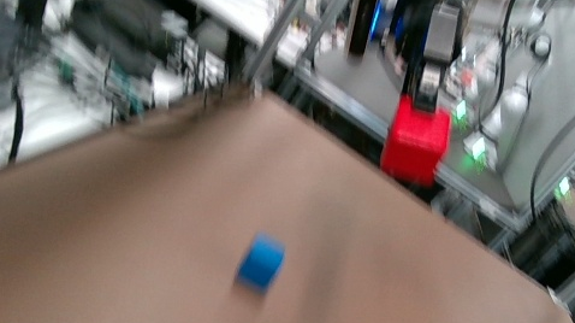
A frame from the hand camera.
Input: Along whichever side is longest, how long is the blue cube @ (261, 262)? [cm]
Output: 8 cm
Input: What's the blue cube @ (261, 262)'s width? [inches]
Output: 2 in
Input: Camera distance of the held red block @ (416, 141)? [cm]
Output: 34 cm
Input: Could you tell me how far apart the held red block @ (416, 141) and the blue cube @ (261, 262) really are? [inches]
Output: 15 in
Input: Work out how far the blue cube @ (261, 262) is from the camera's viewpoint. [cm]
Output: 66 cm
